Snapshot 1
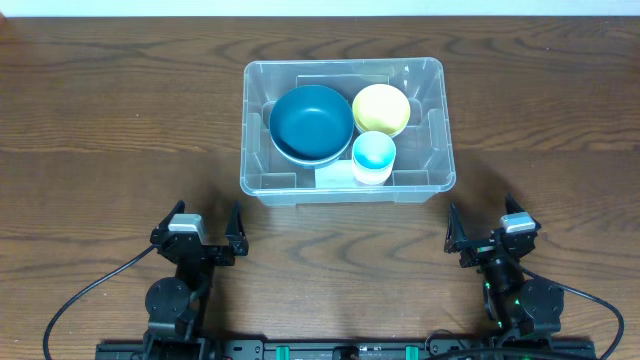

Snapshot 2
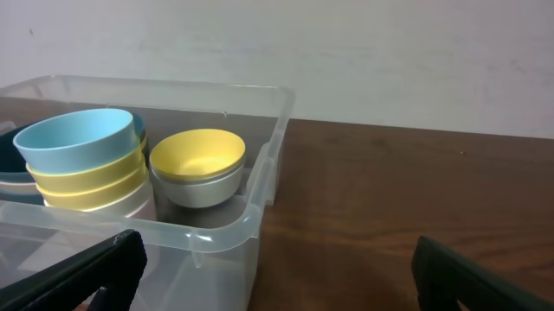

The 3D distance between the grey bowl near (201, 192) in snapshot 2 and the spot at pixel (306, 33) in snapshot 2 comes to 14.5 inches.
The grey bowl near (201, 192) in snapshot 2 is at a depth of 12.6 inches.
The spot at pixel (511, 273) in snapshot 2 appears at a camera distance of 11.1 inches.
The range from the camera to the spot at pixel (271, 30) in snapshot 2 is 21.1 inches.
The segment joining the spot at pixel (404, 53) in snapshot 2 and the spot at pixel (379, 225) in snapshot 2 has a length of 13.3 inches.
